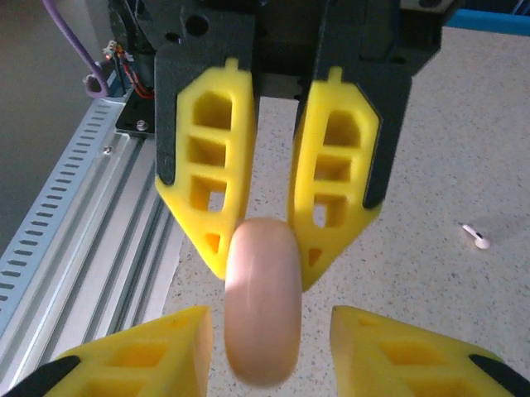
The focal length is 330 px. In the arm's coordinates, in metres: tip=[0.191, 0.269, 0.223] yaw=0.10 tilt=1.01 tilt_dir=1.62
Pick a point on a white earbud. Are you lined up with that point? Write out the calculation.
White earbud: at (483, 243)
Where the gripper would land if lowered straight down: (271, 322)
Offset right in the image ≈ 0.239 m
Offset up in the image ≈ 0.118 m
Image right, in the arm's axes = (cos(yaw), sin(yaw)) = (cos(0.10), sin(0.10)) = (0.995, 0.100)
Image up, in the arm's axes = (-sin(yaw), cos(yaw)) = (-0.100, 0.995)
Move = offset right * image right + offset up * image up = 0.239 * (0.995, 0.100) + 0.118 * (-0.100, 0.995) = (0.226, 0.141) m
Target = tip + move = (0.191, 0.269) + (0.226, 0.141) = (0.417, 0.410) m
Length of the move = sqrt(0.226^2 + 0.141^2) = 0.266 m
Lined up (within 0.02 m)? 0.266 >= 0.02, so no
